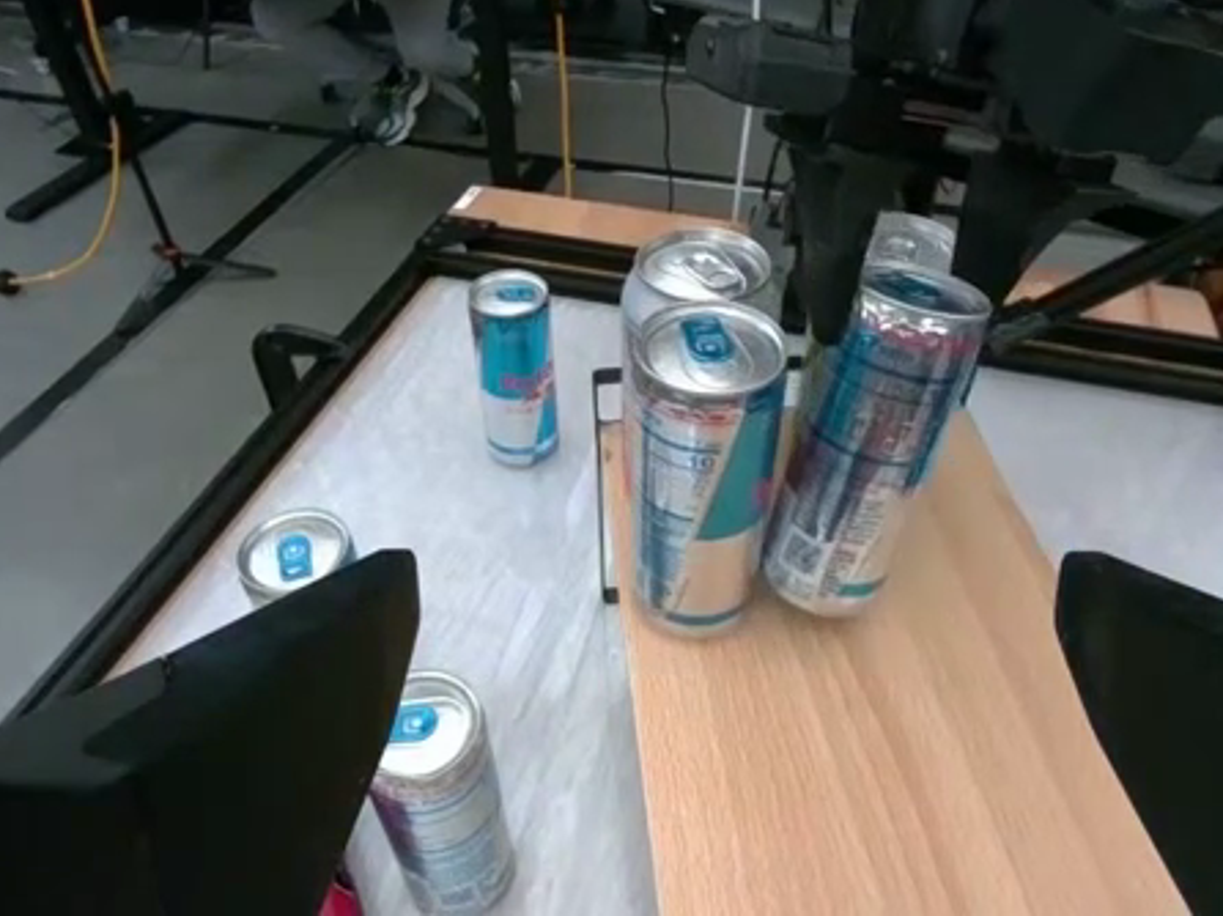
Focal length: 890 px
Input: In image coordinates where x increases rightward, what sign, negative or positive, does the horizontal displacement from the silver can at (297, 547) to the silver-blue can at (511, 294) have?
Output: positive
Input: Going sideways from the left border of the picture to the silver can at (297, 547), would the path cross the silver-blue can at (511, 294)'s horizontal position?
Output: no
